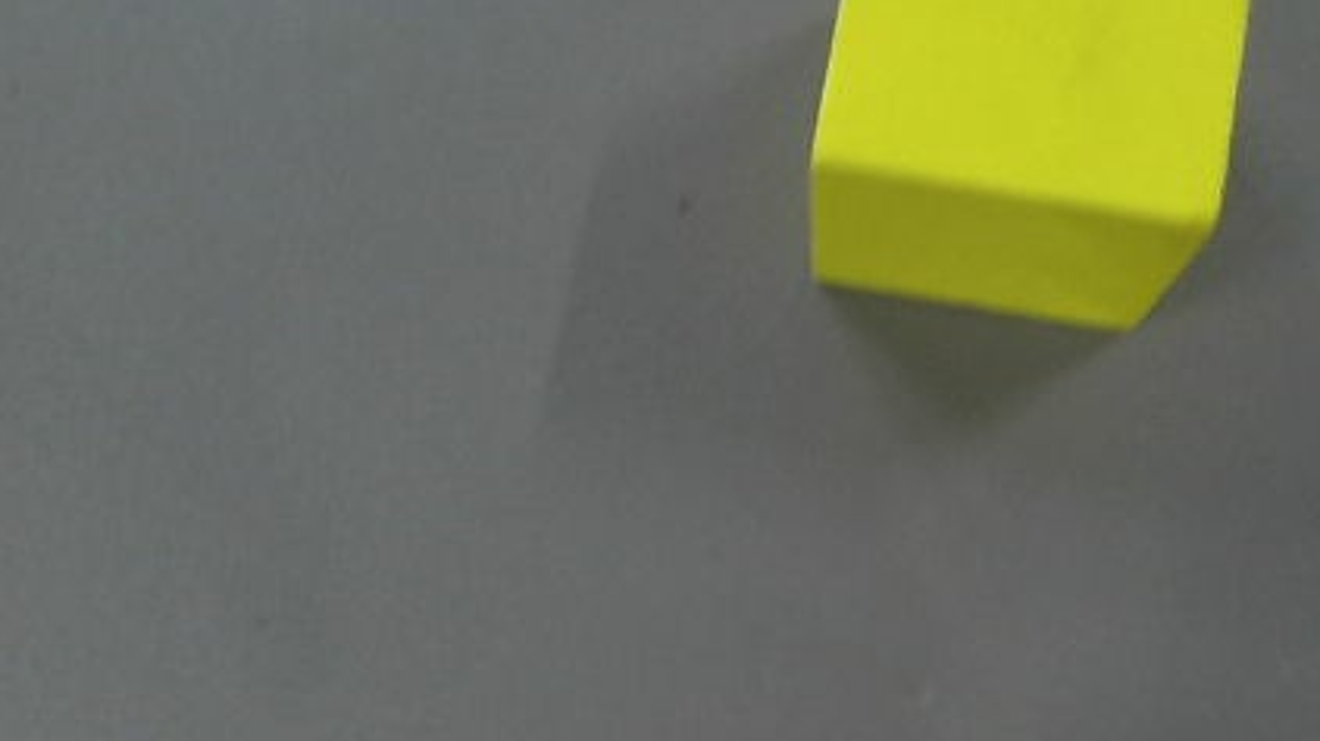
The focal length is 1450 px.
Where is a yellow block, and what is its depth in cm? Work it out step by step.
Location: (1043, 10)
Edge pixels: (837, 43), (1232, 106)
Size in the image = √((1232 − 837)² + (106 − 43)²) = 400 px
True size ≈ 5.0 cm
Distance = focal length × true size ÷ size in the image = 1450 × 5.0 ÷ 400 = 18.1 cm
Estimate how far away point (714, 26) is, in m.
0.23
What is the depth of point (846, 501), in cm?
22.4
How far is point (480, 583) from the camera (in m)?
0.23
